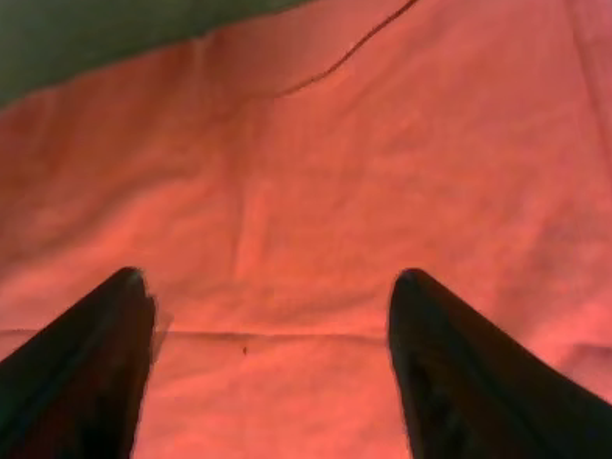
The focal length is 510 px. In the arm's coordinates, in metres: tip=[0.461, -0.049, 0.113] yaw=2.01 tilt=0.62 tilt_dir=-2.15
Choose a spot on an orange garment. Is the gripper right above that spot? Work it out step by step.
Orange garment: pixel (455, 162)
Spot straight below the gripper: (374, 288)
Gap right in the image ≈ 0.033 m
Gap up in the image ≈ 0.051 m
Image right, in the arm's axes = (cos(yaw), sin(yaw)) = (cos(2.01), sin(2.01)) = (-0.425, 0.905)
Image up, in the arm's axes = (-sin(yaw), cos(yaw)) = (-0.905, -0.425)
Move = gap right × image right + gap up × image up = 0.033 × (-0.425, 0.905) + 0.051 × (-0.905, -0.425) = (-0.060, 0.008) m
Target = tip + move = (0.461, -0.049) + (-0.060, 0.008) = (0.401, -0.041) m
Distance to move = √((-0.060)² + 0.008²) = 0.061 m
Lined up (within 0.02 m)? 0.061 ≥ 0.02, so no
